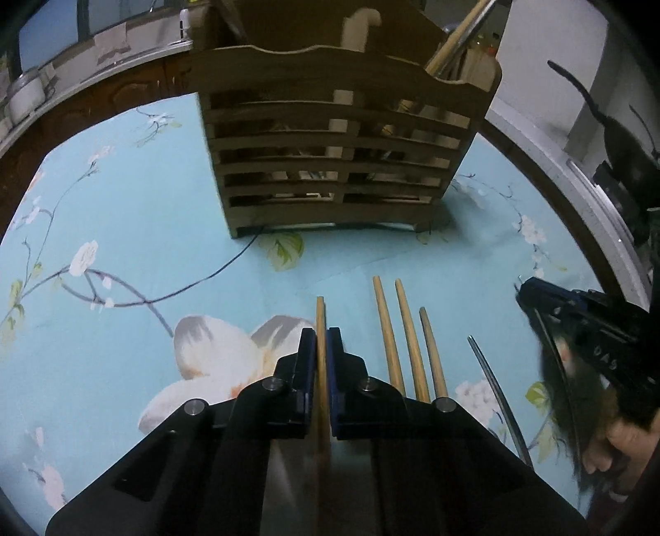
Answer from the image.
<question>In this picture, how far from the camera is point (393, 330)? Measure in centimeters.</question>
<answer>13.6 cm</answer>
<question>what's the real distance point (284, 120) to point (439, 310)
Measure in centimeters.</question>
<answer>13.8 cm</answer>
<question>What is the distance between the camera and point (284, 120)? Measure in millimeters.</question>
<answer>100 mm</answer>
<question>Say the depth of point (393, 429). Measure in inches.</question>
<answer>2.3 in</answer>
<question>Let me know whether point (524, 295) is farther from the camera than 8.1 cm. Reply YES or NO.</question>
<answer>YES</answer>
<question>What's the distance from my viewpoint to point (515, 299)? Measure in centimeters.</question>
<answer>15.8 cm</answer>
